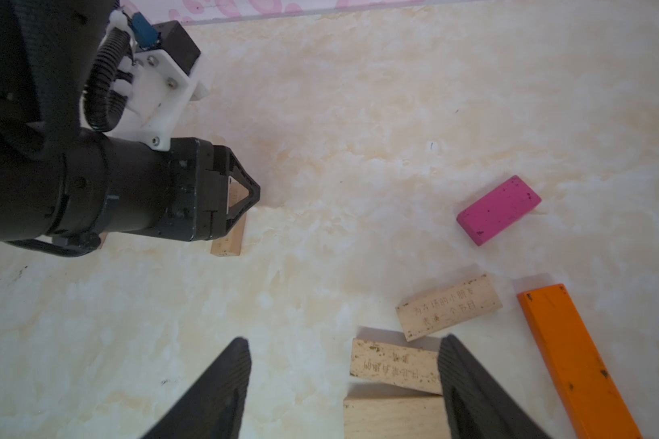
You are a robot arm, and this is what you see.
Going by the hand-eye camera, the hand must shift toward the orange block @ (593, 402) down.
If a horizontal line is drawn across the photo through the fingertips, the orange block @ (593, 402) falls below it.
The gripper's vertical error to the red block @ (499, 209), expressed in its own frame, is 2.2 cm down.
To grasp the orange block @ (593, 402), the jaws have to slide right.
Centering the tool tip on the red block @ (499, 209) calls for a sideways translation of 13.3 cm right.
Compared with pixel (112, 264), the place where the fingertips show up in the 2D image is lower.
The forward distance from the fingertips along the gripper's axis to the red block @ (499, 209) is 13.8 cm.
